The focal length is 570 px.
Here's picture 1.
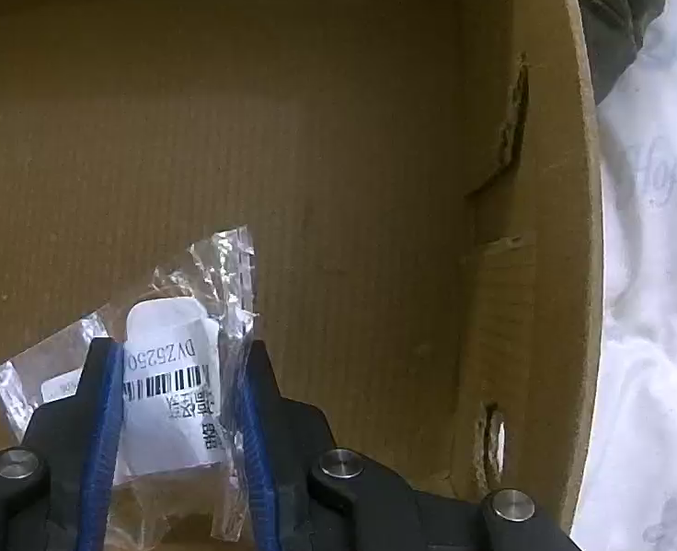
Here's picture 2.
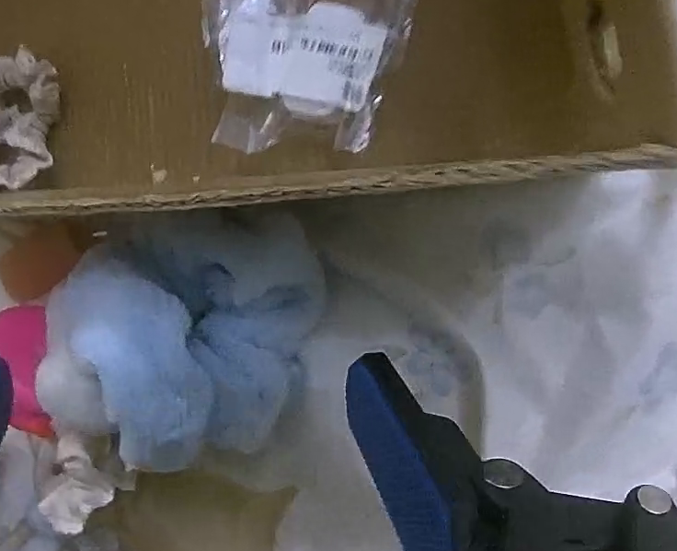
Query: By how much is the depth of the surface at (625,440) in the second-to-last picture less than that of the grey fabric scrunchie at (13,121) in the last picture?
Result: 3.2 centimetres
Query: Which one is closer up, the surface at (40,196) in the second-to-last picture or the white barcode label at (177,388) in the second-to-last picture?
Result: the white barcode label at (177,388) in the second-to-last picture
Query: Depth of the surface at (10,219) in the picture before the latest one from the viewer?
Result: 18.9 centimetres
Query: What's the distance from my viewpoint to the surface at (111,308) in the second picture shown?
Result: 13.3 centimetres
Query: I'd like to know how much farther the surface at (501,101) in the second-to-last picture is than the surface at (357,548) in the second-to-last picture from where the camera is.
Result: 7.1 centimetres
